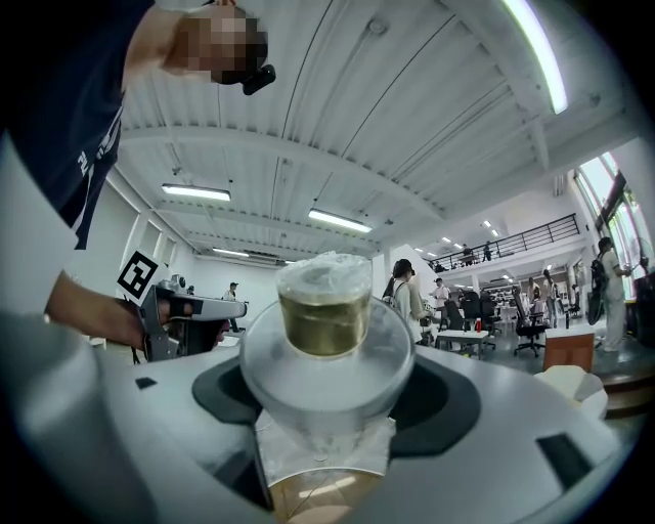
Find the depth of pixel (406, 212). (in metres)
around 2.74 metres
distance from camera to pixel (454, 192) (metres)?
around 2.01 metres
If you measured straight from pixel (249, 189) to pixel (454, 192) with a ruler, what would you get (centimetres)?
around 346 centimetres
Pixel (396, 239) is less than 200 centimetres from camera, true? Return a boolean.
false
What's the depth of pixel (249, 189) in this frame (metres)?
around 2.31 metres
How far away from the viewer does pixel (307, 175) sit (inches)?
around 80 inches
